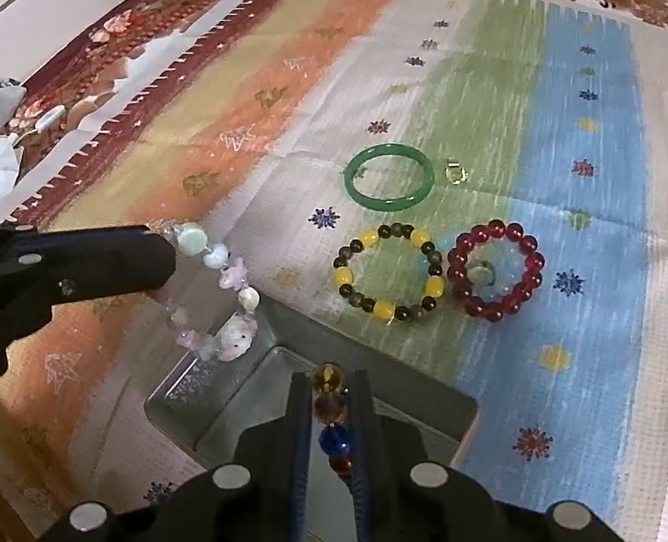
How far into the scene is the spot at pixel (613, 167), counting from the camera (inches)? 13.4 inches
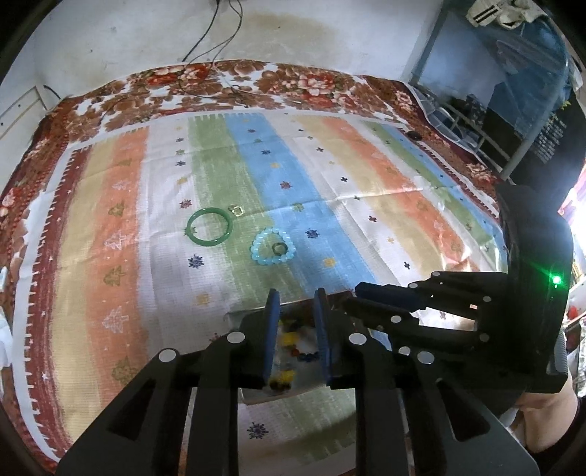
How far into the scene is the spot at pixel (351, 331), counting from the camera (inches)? 3.4 inches
